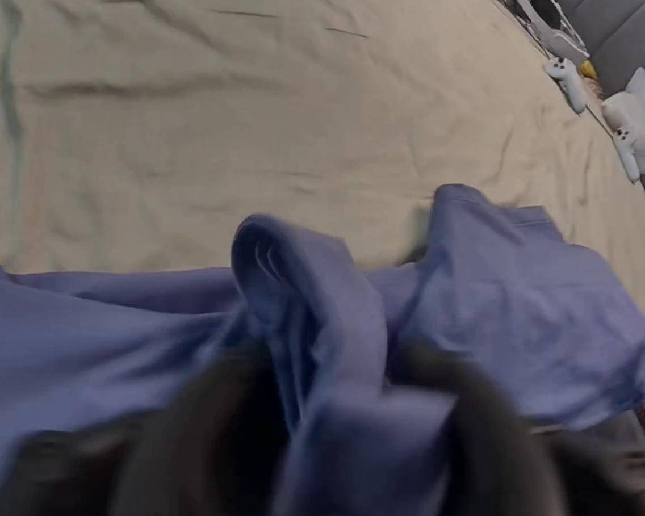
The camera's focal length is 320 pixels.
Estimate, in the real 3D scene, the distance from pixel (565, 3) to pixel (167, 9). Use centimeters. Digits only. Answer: 115.4
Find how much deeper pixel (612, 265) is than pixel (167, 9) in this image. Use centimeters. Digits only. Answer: 8.3
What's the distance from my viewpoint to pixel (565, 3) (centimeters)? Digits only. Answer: 59.3
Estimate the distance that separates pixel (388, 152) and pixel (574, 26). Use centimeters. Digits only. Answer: 103.8
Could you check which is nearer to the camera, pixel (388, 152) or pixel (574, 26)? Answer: pixel (388, 152)
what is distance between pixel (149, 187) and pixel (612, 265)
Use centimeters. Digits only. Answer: 44.7
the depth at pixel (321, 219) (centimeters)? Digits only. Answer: 17.5
